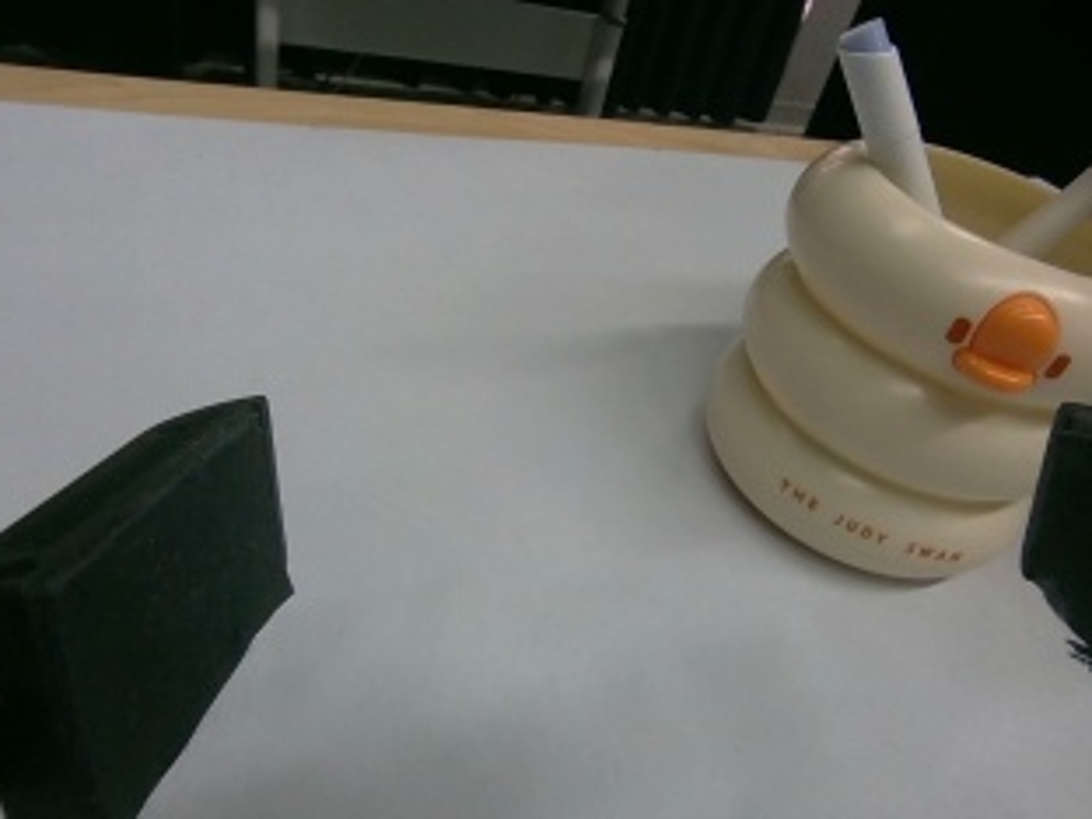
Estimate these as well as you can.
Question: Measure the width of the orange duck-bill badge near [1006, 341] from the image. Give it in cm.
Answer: Around 1.7 cm, I'd say.

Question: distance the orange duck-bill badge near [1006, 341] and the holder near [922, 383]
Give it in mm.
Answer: Looks like 23 mm.

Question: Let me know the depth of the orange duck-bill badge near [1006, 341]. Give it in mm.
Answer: About 163 mm.

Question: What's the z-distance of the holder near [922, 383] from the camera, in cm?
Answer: 18.2 cm.

